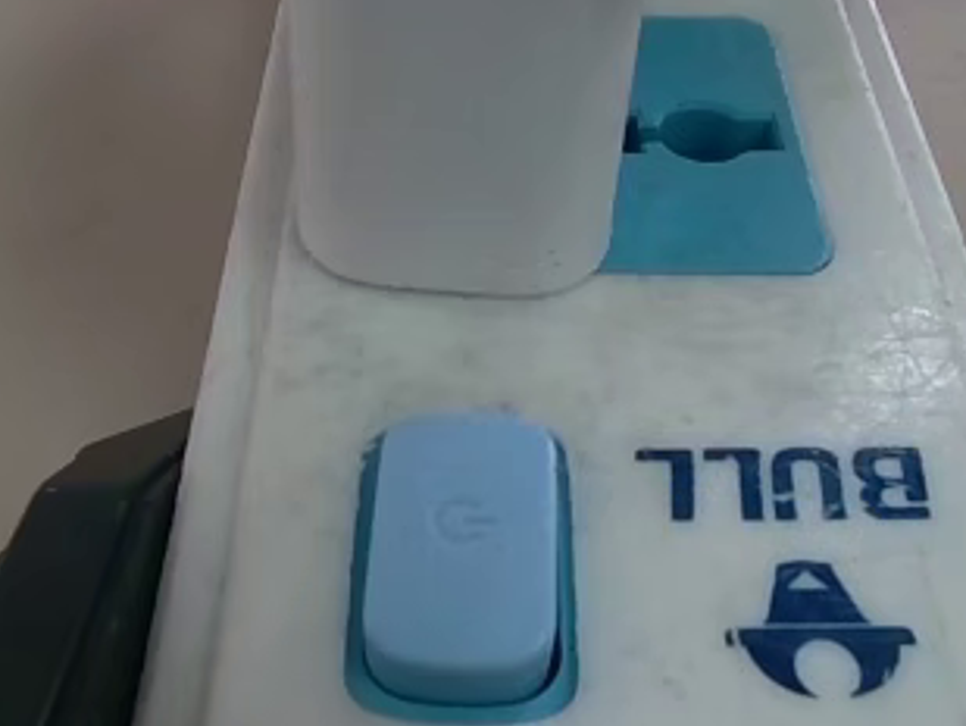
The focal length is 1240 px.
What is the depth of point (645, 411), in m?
0.09
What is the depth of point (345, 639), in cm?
7.3
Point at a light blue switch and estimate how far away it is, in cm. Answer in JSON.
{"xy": [457, 608], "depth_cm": 7.1}
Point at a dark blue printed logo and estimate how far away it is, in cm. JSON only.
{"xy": [814, 608], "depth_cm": 7.5}
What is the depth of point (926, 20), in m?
0.17
